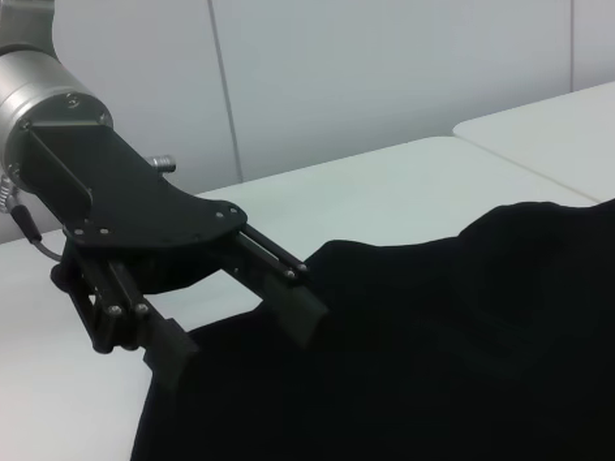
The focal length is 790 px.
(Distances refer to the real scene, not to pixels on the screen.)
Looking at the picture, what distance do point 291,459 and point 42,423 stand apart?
0.157 meters

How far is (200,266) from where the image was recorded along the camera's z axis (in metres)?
0.369

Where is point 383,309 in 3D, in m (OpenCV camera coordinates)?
(0.048, 0.050, 0.504)

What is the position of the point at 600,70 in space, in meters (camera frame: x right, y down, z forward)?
(0.335, -0.183, 0.914)

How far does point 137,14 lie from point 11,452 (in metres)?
0.456

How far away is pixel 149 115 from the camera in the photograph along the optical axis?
2.608 ft

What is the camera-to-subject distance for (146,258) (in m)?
0.346

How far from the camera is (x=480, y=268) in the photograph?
1.743ft

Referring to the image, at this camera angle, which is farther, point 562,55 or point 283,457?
point 562,55

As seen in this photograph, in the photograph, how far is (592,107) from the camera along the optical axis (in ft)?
2.707

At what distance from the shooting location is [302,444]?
1.320 feet

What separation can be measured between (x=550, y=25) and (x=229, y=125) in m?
0.369

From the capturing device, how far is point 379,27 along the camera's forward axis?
0.820m

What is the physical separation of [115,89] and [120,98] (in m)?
0.010

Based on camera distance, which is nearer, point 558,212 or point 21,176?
point 21,176

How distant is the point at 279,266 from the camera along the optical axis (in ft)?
1.190

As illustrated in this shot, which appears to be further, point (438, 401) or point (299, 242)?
point (299, 242)

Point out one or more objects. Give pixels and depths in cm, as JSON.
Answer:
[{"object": "cloth", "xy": [493, 349], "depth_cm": 44.9}]
